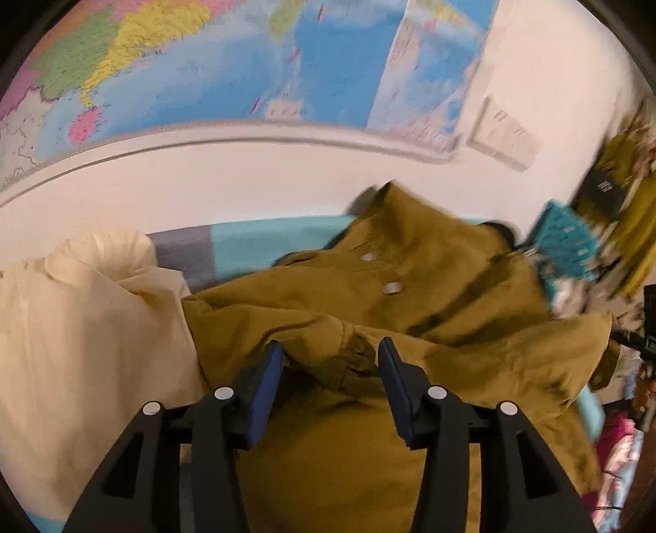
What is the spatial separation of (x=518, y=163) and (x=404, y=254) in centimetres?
38.4

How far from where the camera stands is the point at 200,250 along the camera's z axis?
0.839ft

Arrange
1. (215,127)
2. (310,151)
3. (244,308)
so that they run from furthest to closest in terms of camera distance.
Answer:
(310,151) > (215,127) > (244,308)

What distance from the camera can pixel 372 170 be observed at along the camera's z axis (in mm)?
284

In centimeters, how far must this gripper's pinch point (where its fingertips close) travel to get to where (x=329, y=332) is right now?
0.8

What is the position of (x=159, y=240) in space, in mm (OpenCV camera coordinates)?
(-184, -44, 228)

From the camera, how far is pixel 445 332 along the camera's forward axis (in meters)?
0.196

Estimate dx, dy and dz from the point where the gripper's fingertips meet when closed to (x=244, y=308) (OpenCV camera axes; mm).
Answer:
(-50, -18, 13)

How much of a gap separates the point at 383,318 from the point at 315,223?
6.28 inches

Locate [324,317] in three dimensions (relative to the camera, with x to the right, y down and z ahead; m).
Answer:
(-0.002, 0.020, 0.138)

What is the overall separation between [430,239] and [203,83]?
0.258 m

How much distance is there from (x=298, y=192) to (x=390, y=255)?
0.126 meters

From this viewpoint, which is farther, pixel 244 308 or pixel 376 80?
pixel 376 80

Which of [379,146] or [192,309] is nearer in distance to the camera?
[192,309]

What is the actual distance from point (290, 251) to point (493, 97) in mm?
370

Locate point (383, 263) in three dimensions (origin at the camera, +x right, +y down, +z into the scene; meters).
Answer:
(0.051, -0.016, 0.231)

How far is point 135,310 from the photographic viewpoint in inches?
5.35

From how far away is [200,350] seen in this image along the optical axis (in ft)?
0.476

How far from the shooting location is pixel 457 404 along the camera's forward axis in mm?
67

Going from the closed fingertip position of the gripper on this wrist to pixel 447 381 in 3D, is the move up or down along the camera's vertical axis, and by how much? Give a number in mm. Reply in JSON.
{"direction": "down", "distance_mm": 41}

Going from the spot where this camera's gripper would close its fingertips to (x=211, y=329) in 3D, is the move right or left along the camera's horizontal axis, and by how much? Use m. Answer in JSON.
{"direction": "left", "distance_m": 0.073}

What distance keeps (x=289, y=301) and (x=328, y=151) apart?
171mm

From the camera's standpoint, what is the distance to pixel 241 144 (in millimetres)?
205

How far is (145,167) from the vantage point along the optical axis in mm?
174

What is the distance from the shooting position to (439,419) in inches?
2.49

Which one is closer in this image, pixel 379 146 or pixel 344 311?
pixel 344 311

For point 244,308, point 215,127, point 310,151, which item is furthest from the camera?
point 310,151
